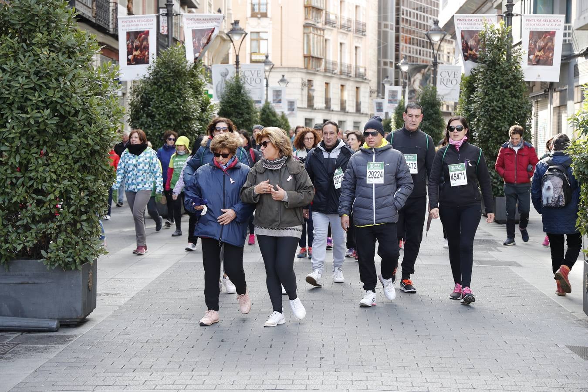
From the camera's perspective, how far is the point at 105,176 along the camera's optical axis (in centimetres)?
755

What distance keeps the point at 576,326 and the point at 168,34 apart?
46.6 ft

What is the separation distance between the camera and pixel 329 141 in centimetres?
986

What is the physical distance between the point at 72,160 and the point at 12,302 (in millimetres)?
1330

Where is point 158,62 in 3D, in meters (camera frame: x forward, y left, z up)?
(20.20, 3.28, 3.23)

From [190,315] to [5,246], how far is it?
70.8 inches

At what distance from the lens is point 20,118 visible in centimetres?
696

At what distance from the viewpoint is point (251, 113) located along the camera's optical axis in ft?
116

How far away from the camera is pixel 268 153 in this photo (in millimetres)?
7230

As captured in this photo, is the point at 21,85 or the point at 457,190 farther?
the point at 457,190

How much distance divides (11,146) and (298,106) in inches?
2533

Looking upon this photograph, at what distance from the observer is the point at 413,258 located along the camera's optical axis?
907cm

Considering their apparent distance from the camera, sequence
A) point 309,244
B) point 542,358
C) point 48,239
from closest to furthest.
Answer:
point 542,358 < point 48,239 < point 309,244

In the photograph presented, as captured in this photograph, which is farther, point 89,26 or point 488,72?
point 89,26

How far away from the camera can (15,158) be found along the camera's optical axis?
23.0 ft

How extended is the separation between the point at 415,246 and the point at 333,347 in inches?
112

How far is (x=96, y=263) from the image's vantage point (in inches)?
303

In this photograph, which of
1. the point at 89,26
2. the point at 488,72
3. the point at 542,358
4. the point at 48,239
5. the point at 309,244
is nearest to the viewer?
the point at 542,358

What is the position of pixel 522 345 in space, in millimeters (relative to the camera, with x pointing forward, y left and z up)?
(6629, -1816, -1188)

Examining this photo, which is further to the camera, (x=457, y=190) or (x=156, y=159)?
(x=156, y=159)

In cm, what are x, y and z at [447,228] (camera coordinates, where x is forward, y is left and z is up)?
(862, -158, -34)

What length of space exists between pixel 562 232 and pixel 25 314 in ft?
18.4

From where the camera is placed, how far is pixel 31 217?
7.15m
